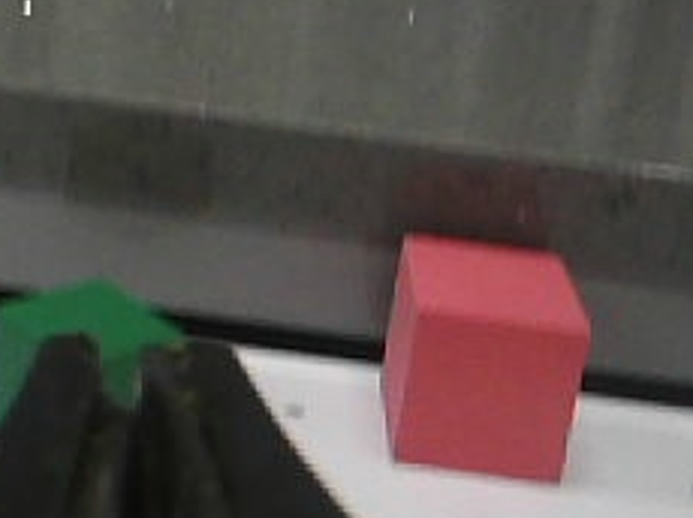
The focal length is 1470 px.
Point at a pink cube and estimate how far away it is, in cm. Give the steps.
Location: (489, 338)
Endpoints: (470, 471), (502, 247)
Size in pixels = sqrt((502 - 470)^2 + (471 - 247)^2) = 226 px
Actual size ≈ 8.4 cm
Distance from the camera = focal length * actual size / size in pixels = 1470 * 8.4 / 226 = 54.6 cm
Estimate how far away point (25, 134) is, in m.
0.586
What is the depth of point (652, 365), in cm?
59.1
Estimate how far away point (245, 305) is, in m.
0.602
